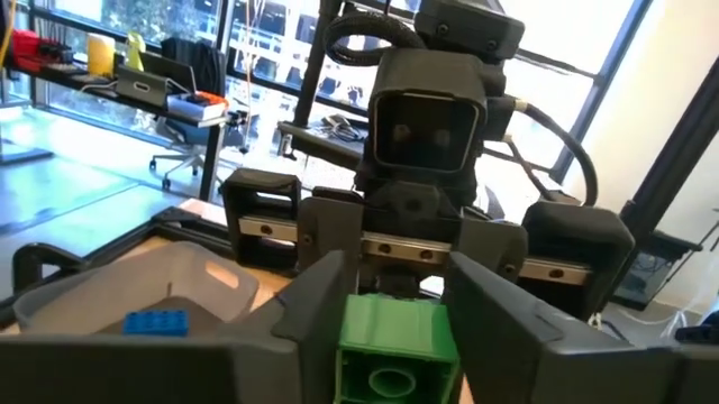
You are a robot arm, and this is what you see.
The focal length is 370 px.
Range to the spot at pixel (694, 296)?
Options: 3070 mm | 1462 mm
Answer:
3070 mm
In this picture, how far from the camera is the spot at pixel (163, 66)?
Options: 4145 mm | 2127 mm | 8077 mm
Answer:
2127 mm
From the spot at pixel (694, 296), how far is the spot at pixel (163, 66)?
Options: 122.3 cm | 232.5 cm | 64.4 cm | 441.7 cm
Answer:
441.7 cm
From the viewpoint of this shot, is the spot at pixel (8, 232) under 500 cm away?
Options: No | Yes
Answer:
Yes
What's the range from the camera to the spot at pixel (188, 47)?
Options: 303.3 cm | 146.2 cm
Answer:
303.3 cm
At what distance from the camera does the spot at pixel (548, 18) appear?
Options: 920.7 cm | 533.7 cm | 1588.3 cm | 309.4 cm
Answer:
309.4 cm
